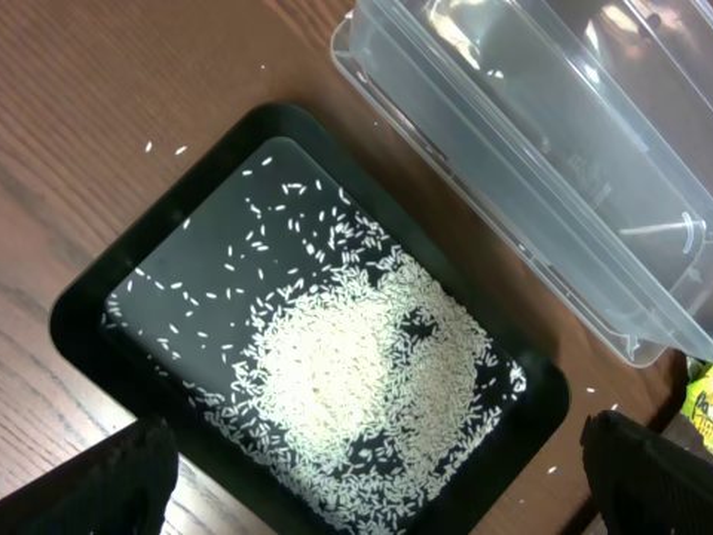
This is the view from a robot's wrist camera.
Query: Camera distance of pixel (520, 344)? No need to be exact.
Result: 34 cm
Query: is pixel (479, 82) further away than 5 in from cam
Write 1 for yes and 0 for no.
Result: 1
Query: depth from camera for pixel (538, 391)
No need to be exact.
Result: 34 cm
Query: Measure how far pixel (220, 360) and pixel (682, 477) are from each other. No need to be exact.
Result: 28 cm
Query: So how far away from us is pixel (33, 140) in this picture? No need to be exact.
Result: 29 cm
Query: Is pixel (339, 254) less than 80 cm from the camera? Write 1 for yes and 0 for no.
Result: 1
